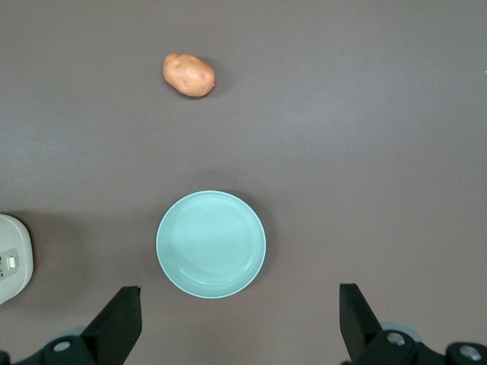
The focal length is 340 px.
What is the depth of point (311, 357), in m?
0.65
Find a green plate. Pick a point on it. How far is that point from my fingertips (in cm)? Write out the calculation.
Where the fingertips would meet: pixel (243, 282), depth ~ 15.5 cm
Green plate: pixel (211, 244), depth ~ 62.6 cm
Ahead = object depth - fingertip depth = 62.6 - 15.5 = 47.1 cm
Right of the fingertips ~ -8.9 cm
Down from the fingertips ~ 9.1 cm
Straight-line distance = sqrt(ahead**2 + right**2 + down**2) = sqrt(47.1**2 + (-8.9)**2 + 9.1**2) = 48.8 cm
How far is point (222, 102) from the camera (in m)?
0.62
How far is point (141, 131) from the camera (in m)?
0.62
